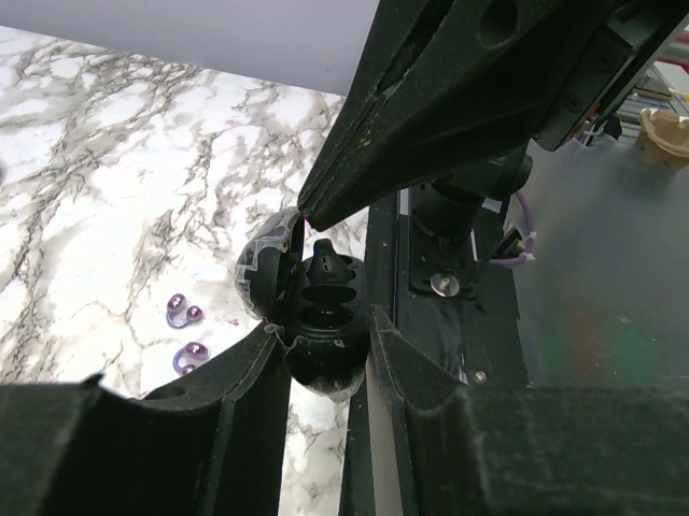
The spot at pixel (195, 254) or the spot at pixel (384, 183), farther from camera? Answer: spot at pixel (195, 254)
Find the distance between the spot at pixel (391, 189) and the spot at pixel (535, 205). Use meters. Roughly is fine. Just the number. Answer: 0.46
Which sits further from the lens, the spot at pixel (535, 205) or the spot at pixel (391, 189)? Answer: spot at pixel (535, 205)
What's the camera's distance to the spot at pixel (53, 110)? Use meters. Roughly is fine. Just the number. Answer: 0.50
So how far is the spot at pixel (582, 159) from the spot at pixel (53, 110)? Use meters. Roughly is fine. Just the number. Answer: 0.72
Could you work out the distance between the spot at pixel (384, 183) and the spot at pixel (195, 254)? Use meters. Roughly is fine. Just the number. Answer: 0.31
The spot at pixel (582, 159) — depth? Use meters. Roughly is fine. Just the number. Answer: 0.63
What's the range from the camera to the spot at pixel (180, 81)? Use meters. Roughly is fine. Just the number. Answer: 0.59
